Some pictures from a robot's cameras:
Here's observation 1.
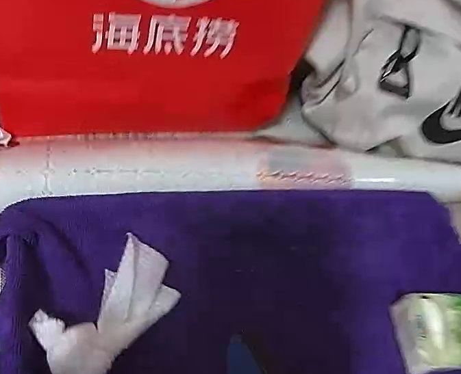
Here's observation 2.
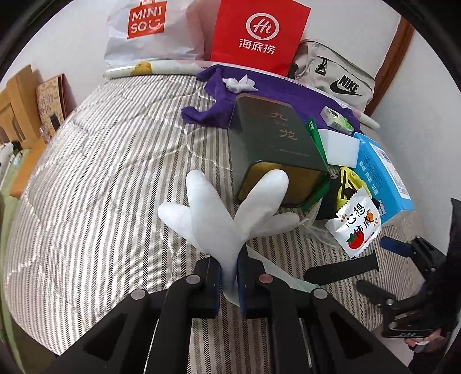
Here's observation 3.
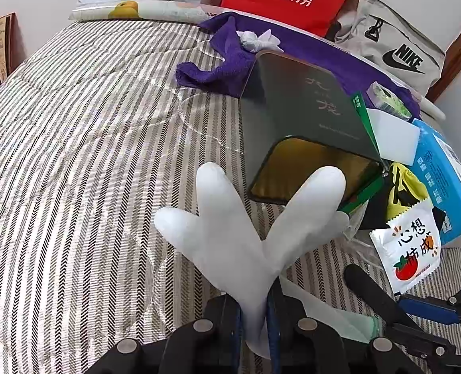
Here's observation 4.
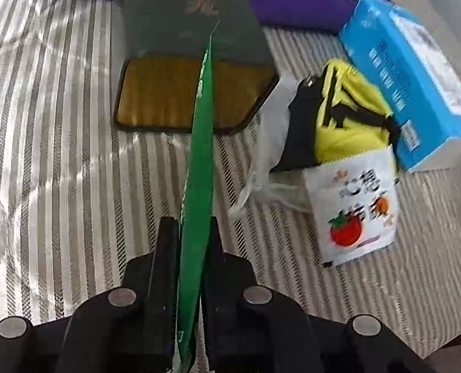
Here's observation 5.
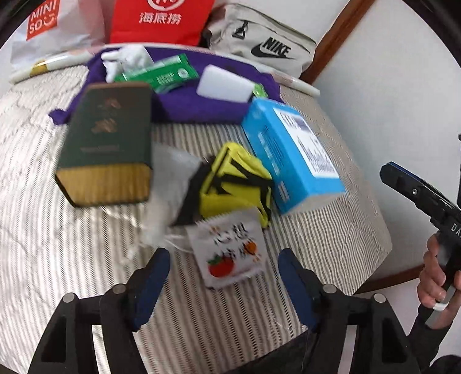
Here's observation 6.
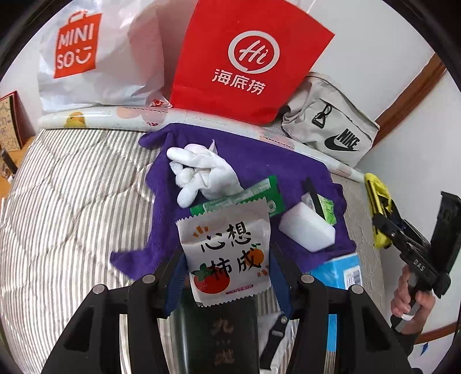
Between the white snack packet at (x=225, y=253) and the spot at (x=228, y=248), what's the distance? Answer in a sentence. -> As the crow flies, the white snack packet at (x=225, y=253) to the spot at (x=228, y=248) is 0.3 centimetres.
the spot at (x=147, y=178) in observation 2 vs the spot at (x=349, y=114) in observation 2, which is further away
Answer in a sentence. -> Of the pair the spot at (x=147, y=178) in observation 2 and the spot at (x=349, y=114) in observation 2, the one farther out is the spot at (x=349, y=114) in observation 2.
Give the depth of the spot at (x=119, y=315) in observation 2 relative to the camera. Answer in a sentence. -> Measured from the camera, the spot at (x=119, y=315) in observation 2 is 4.9 centimetres away.
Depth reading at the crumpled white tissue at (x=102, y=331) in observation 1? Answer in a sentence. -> The distance from the camera to the crumpled white tissue at (x=102, y=331) in observation 1 is 18.6 centimetres.
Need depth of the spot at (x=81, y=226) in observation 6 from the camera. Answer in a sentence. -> The depth of the spot at (x=81, y=226) in observation 6 is 16.1 centimetres.
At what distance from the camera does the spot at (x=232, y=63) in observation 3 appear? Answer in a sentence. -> Measured from the camera, the spot at (x=232, y=63) in observation 3 is 20.2 centimetres away.
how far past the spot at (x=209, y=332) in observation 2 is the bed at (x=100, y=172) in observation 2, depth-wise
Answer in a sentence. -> The camera's distance to the bed at (x=100, y=172) in observation 2 is greater than its distance to the spot at (x=209, y=332) in observation 2 by 5.3 centimetres.
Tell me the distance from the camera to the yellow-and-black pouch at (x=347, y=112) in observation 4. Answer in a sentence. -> From the lens, the yellow-and-black pouch at (x=347, y=112) in observation 4 is about 23.8 centimetres away.
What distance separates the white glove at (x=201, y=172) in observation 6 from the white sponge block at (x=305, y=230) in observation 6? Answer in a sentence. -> The direct distance between the white glove at (x=201, y=172) in observation 6 and the white sponge block at (x=305, y=230) in observation 6 works out to 16.3 centimetres.
